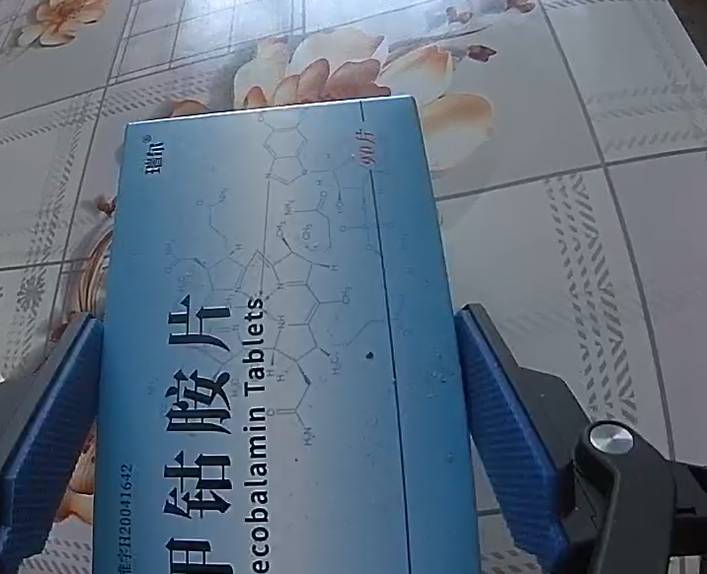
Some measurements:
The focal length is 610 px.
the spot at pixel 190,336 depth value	11.3 centimetres
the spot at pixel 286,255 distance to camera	11.9 centimetres
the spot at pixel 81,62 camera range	27.7 centimetres
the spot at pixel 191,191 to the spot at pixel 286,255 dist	2.6 centimetres
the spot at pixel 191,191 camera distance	12.5 centimetres
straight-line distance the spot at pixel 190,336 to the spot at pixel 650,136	15.7 centimetres
